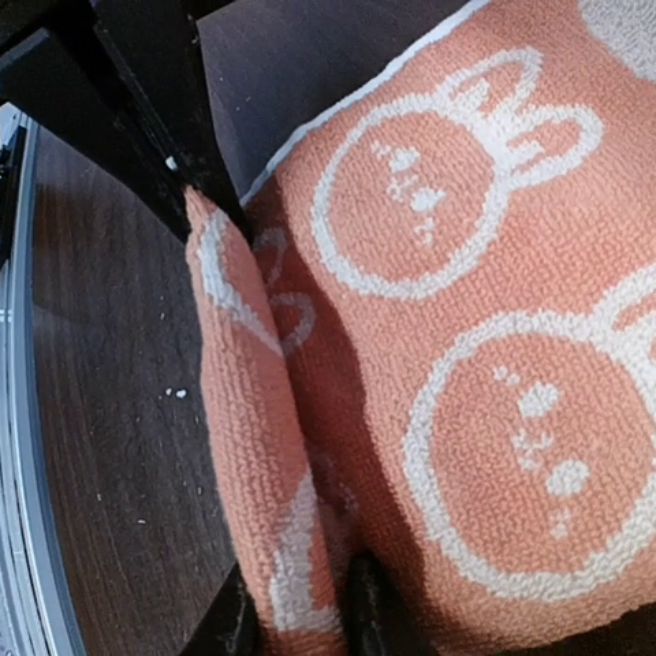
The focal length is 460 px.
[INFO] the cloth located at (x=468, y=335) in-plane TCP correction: Right: 0.03 m, then up: 0.05 m
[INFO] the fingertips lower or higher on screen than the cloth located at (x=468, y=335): Lower
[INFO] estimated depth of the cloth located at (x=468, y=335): 0.09 m
